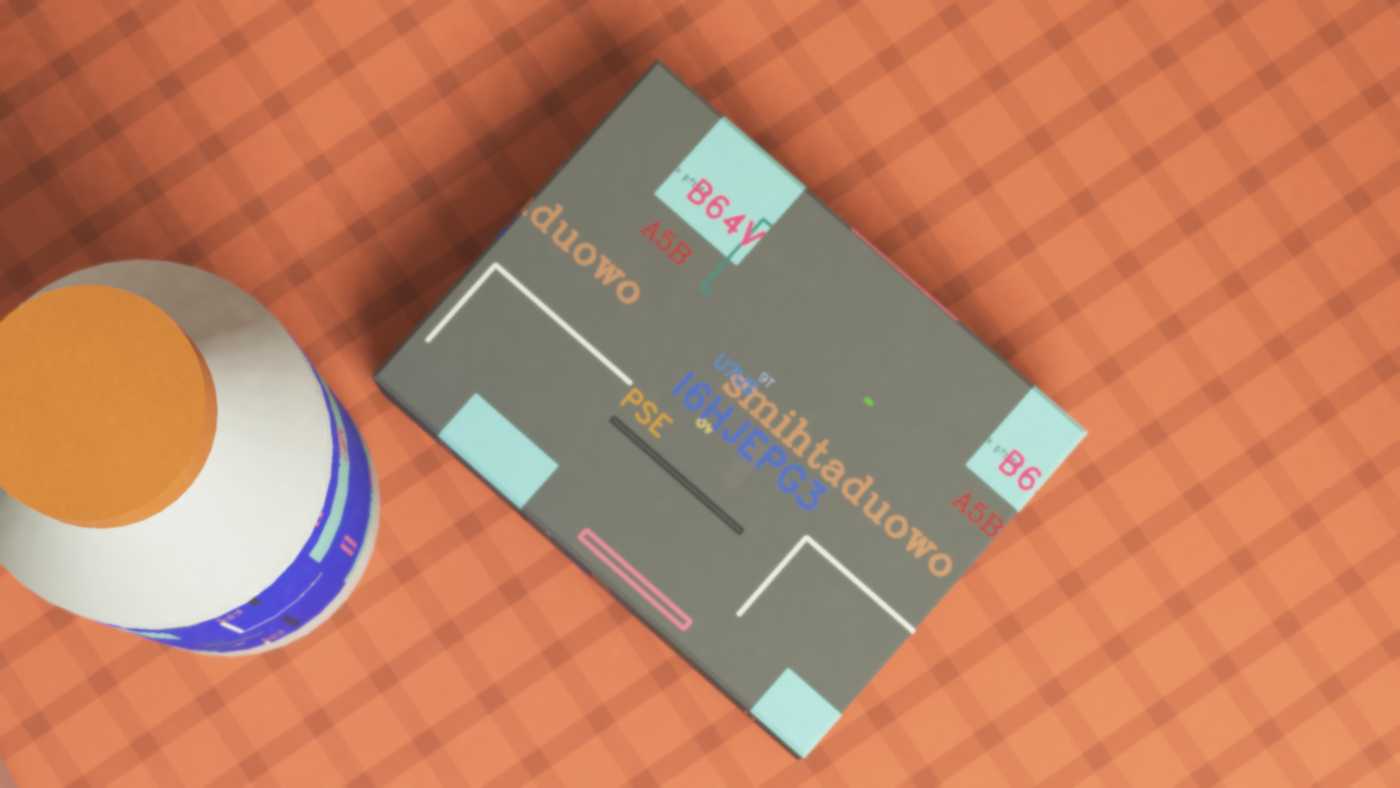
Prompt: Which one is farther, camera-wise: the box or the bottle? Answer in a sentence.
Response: The box is farther.

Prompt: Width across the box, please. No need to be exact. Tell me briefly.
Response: Roughly 9 centimetres.

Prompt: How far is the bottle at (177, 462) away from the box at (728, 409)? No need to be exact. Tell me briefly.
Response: Roughly 15 centimetres in a straight line.

